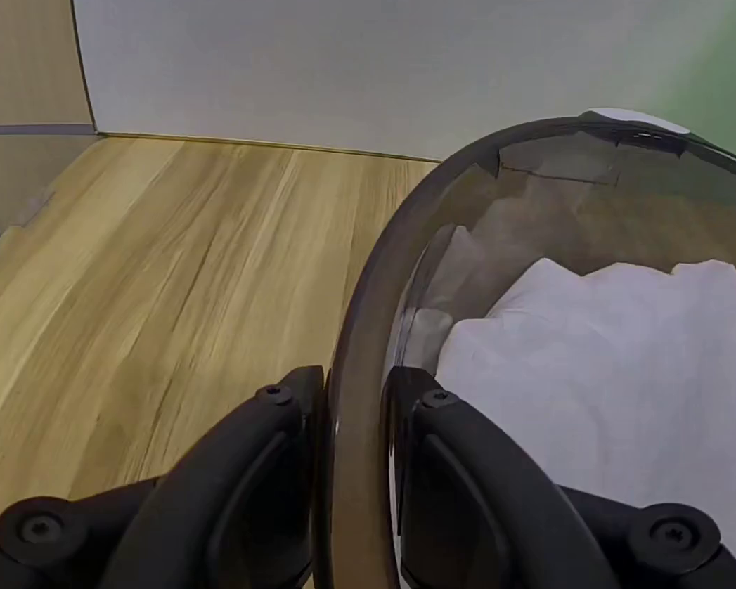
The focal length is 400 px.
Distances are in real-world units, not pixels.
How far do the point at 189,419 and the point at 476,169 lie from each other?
215mm

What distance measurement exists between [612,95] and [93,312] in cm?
54.4

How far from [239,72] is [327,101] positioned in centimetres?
10.2

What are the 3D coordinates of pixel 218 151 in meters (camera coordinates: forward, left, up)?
(0.415, 0.173, 0.157)

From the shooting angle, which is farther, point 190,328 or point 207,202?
point 207,202

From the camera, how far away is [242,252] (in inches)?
12.63

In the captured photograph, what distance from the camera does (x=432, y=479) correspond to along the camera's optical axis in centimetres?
8.1

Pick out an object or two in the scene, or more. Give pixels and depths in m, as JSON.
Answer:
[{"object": "desk", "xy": [128, 279], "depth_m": 0.289}]

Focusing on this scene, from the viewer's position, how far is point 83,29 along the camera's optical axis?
1.021ft

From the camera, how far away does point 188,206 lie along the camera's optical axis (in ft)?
1.15

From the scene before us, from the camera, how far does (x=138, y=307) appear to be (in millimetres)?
274

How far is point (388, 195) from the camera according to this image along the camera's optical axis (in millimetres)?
384

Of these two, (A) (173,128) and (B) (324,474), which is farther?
(A) (173,128)

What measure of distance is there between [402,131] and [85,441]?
1.323 feet

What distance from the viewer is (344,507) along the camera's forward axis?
0.287 feet

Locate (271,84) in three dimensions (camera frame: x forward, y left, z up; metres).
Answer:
(0.370, 0.103, 0.216)

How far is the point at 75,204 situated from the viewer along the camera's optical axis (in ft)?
1.10

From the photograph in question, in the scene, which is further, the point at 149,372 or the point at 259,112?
the point at 259,112
